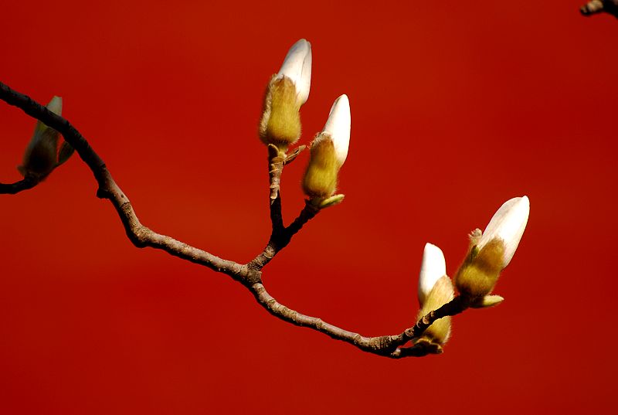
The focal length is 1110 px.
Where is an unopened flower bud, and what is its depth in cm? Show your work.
Location: (286, 97)
Edge pixels: (274, 144), (303, 39)
Apparent span = sqrt((303 - 274)**2 + (144 - 39)**2) = 109 px
Actual span ~ 6.2 cm
Depth = focal length * actual span / apparent span = 1110 * 6.2 / 109 = 63.1 cm
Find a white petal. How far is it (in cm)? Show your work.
Location: (508, 226)
Edge pixels: (502, 267), (523, 196)
Apparent span = sqrt((523 - 502)**2 + (267 - 196)**2) = 74 px
Actual span ~ 4.0 cm
Depth = focal length * actual span / apparent span = 1110 * 4.0 / 74 = 60.0 cm
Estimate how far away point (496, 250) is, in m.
0.60
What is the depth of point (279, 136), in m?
0.62
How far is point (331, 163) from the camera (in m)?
0.62
